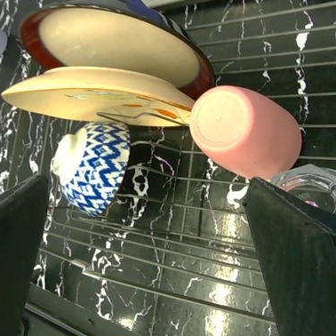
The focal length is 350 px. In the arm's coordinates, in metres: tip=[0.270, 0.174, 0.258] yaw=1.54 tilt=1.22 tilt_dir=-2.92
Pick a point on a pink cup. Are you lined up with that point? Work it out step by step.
Pink cup: at (246, 133)
Spot straight below the gripper: (287, 213)
Offset right in the picture: about 0.008 m, ignoring height (the point only appears left of the landing spot because of the viewpoint)
Offset up in the picture: about 0.049 m
Picture right, in the arm's axes = (cos(yaw), sin(yaw)) = (cos(1.54), sin(1.54)) = (0.031, 1.000)
Picture up, in the arm's axes = (-sin(yaw), cos(yaw)) = (-1.000, 0.031)
Move = offset right * picture right + offset up * picture up = 0.008 * (0.031, 1.000) + 0.049 * (-1.000, 0.031) = (-0.049, 0.010) m
Goal = tip + move = (0.270, 0.174) + (-0.049, 0.010) = (0.221, 0.184) m
Length of the move = sqrt((-0.049)^2 + 0.010^2) = 0.050 m
Lined up (within 0.02 m)? 0.050 >= 0.02, so no
